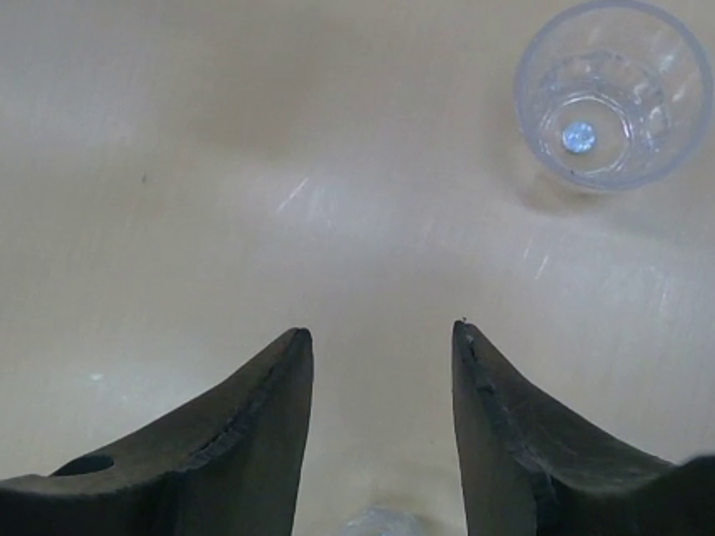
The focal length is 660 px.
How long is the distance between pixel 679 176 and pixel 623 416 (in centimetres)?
10.4

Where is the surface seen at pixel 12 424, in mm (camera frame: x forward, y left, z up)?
(329, 166, -75)

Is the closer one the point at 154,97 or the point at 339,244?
the point at 339,244

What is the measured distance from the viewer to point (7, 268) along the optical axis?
1.092 feet

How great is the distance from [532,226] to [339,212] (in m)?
0.085

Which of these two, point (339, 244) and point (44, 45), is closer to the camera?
point (339, 244)

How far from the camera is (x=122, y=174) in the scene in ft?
1.057

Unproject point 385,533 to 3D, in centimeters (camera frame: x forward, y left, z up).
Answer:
(28.9, -1.2, -11.6)

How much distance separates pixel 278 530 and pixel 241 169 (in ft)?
0.730

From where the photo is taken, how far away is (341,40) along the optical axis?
302mm

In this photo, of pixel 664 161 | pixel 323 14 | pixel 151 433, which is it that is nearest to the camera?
pixel 151 433

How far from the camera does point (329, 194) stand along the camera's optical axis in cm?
30.1

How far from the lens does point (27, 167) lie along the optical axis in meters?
0.333

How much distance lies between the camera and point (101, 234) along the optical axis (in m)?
0.323

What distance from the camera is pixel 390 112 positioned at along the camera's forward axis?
0.296m

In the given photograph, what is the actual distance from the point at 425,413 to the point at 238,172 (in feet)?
0.455

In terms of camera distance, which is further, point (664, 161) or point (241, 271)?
point (241, 271)

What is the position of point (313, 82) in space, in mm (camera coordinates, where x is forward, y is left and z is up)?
(304, 20, 85)

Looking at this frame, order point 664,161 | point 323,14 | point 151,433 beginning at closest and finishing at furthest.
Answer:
point 151,433, point 664,161, point 323,14

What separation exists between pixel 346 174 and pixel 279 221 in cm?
3.7

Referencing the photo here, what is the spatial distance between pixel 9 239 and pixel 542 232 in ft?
0.838

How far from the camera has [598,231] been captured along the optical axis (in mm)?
276

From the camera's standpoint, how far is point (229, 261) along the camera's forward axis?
0.309 metres
